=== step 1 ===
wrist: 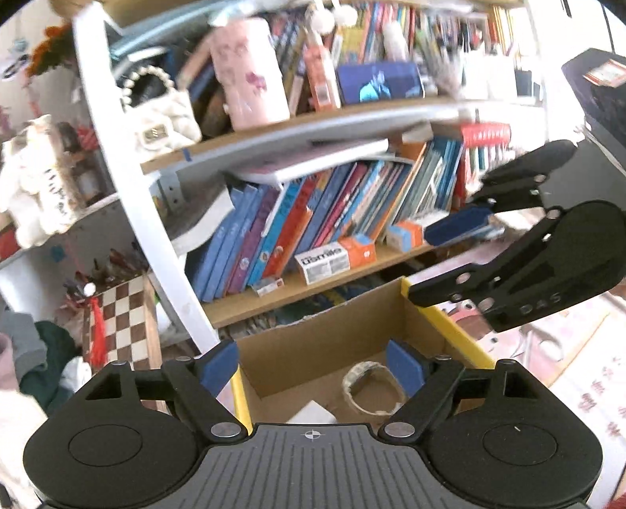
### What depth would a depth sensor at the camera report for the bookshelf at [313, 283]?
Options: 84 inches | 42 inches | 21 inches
21 inches

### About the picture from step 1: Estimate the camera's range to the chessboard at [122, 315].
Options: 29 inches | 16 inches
16 inches

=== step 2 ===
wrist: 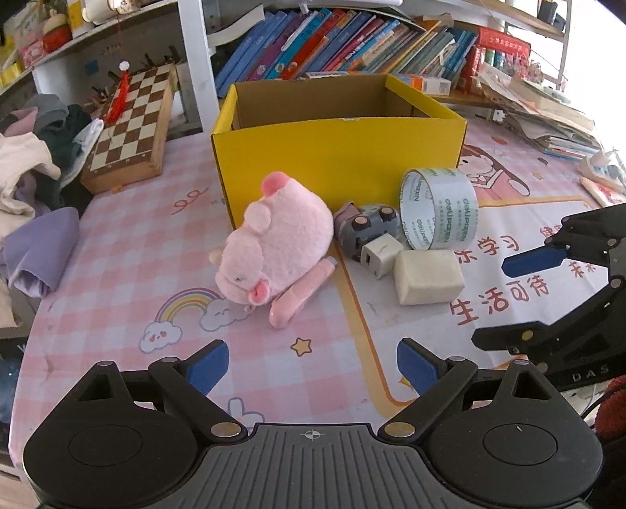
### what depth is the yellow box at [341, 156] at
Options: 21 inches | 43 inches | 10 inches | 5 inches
10 inches

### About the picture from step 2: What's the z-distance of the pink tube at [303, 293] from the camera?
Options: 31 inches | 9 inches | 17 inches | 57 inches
9 inches

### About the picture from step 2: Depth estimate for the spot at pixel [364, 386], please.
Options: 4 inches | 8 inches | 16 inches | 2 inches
8 inches

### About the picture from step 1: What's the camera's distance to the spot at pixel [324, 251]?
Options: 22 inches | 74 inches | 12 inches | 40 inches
22 inches

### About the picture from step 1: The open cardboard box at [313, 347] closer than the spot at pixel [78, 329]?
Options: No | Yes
Yes

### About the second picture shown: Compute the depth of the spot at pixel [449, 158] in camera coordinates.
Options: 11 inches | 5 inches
11 inches

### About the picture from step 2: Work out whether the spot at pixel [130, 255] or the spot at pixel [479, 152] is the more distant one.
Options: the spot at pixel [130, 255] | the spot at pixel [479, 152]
the spot at pixel [479, 152]

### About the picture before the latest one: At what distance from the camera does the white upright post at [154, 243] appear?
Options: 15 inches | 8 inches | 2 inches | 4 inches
15 inches

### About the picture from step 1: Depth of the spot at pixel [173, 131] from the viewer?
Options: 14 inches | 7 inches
14 inches

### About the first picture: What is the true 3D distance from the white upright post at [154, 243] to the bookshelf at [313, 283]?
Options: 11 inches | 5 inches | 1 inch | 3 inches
11 inches

